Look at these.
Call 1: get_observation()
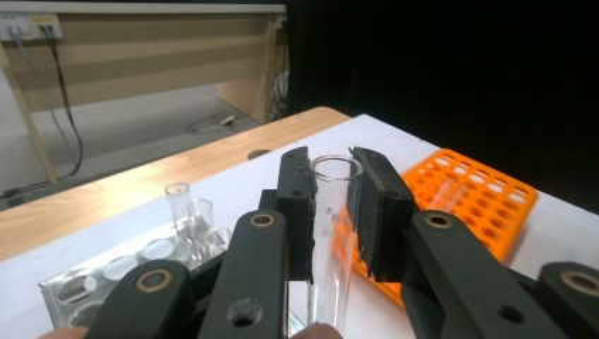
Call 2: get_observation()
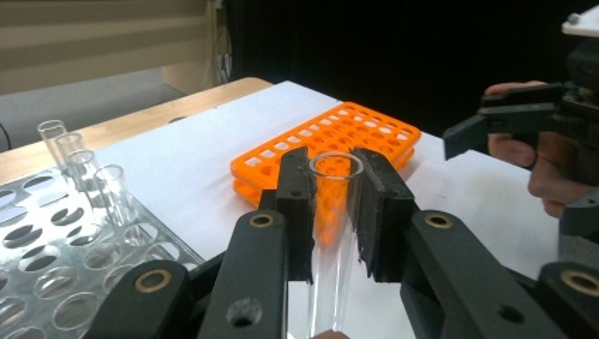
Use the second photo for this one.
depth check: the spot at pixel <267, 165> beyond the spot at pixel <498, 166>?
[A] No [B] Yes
A
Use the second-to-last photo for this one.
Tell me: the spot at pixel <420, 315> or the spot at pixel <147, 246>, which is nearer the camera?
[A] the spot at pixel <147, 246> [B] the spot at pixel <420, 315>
B
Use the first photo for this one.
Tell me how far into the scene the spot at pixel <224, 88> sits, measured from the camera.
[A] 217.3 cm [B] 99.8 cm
A
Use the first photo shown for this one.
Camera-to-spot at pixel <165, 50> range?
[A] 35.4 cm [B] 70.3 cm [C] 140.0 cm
C
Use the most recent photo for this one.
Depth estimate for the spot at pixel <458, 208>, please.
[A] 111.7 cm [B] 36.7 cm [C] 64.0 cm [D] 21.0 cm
B
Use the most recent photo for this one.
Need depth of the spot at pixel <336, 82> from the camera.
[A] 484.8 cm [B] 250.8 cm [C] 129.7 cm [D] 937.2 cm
C
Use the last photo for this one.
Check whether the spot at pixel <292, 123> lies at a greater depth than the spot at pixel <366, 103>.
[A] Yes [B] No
B
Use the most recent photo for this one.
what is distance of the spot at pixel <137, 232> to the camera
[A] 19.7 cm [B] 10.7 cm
A
